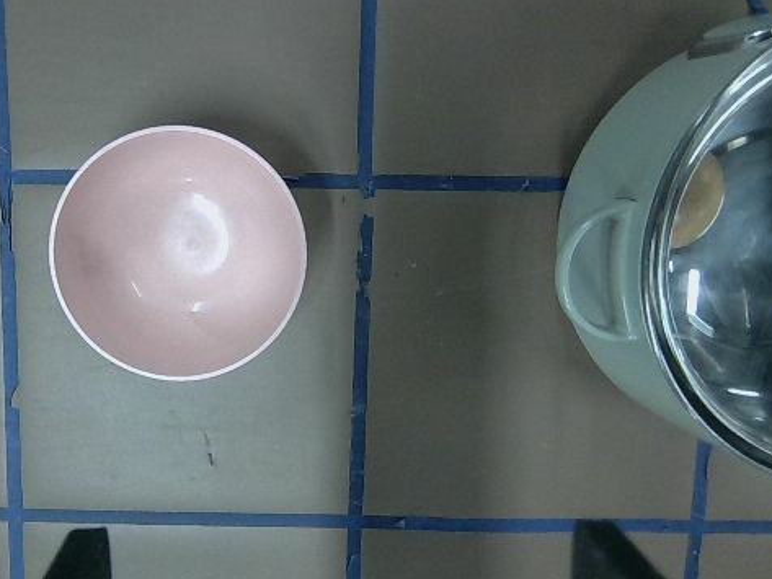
If I'm looking through this camera, how far away is the pink bowl? Roughly is fine. Answer: It's roughly 20 inches from the lens.
How wide is the pink bowl from the gripper's point of view? Roughly is fine. Answer: 6 inches, roughly.
